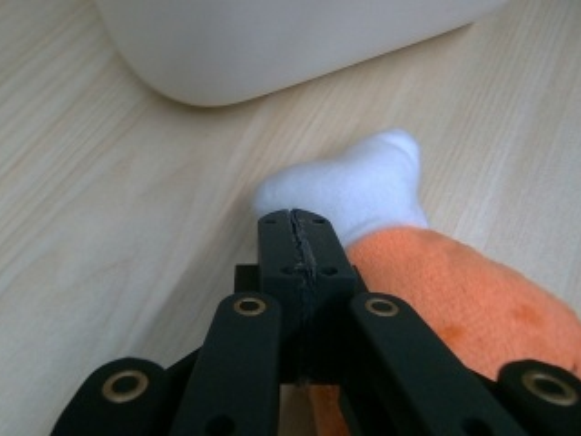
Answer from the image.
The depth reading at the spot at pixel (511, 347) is 86 mm.
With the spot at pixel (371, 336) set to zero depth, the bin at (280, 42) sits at 54 mm.
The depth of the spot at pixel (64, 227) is 124 mm.
